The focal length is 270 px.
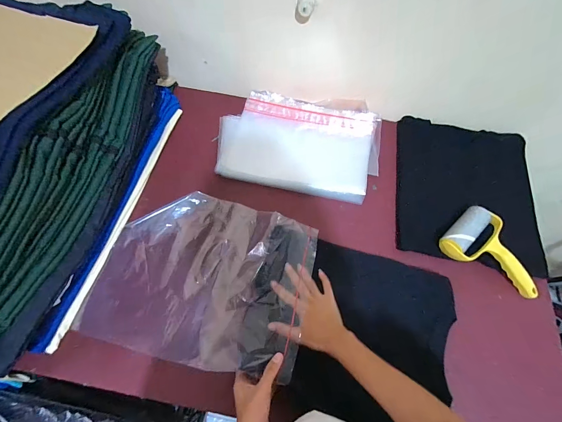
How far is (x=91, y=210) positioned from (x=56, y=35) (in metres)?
0.439

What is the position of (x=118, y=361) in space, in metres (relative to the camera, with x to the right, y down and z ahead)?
(-0.260, 0.240, 0.428)

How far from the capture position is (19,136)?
1.071 feet

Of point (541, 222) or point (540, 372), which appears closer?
point (540, 372)

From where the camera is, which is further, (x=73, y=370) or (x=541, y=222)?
(x=541, y=222)

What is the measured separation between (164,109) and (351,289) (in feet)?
1.826

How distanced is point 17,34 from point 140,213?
424mm

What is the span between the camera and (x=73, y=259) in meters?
0.400

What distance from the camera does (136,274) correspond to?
0.491 metres

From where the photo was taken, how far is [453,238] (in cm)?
48.1

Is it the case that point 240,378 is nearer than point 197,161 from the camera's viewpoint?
Yes

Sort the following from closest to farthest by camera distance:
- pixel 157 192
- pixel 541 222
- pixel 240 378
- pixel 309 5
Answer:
pixel 240 378 < pixel 309 5 < pixel 157 192 < pixel 541 222

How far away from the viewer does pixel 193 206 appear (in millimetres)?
552

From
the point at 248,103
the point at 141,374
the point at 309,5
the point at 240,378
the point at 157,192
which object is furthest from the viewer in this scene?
the point at 248,103

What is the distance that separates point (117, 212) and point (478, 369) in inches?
28.93

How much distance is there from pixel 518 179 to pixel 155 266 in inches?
30.71

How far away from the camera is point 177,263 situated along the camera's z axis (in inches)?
19.69

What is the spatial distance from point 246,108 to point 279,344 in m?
0.511

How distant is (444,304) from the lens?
1.496ft

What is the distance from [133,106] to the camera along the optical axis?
483 mm

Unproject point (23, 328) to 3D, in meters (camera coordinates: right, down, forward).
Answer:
(-0.338, 0.154, 0.351)

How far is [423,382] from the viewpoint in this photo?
42.9 cm

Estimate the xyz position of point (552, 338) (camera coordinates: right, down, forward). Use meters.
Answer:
(0.466, 0.219, 0.461)
